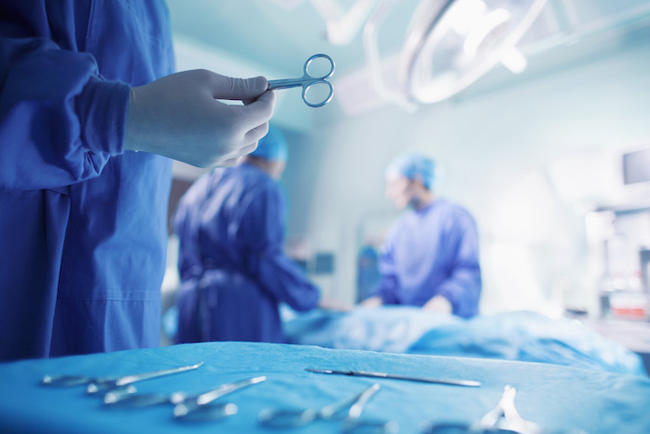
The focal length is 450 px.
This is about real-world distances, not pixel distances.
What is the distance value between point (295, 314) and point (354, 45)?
7.36 ft

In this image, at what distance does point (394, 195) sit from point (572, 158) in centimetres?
123

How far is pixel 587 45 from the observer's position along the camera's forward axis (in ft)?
9.92

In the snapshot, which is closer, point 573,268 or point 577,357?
point 577,357

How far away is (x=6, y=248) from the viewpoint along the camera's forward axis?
0.62 m

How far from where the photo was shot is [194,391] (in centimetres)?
42

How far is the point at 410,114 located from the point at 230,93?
363cm

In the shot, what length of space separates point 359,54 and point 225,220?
92.7 inches

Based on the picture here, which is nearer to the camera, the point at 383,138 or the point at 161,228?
the point at 161,228

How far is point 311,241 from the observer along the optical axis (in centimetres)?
489

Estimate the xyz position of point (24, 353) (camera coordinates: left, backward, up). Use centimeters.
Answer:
(42, -63, -19)

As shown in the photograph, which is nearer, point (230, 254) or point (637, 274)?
point (230, 254)

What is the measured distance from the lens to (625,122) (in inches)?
111

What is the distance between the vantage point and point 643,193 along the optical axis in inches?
96.5

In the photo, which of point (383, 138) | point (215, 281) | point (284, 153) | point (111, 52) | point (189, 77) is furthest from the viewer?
point (383, 138)

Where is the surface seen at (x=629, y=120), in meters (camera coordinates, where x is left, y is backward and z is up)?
(-1.89, -2.80, 0.59)

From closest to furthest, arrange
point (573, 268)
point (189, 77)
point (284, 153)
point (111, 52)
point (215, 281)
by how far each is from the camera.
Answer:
point (189, 77)
point (111, 52)
point (215, 281)
point (284, 153)
point (573, 268)

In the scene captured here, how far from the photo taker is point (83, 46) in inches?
28.2

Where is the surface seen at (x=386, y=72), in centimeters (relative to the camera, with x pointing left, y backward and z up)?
(-49, -361, 115)

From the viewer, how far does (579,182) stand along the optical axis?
2.95m

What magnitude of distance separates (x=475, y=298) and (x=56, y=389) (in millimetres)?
2221

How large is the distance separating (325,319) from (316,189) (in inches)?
116

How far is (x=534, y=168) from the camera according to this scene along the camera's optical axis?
10.6 ft
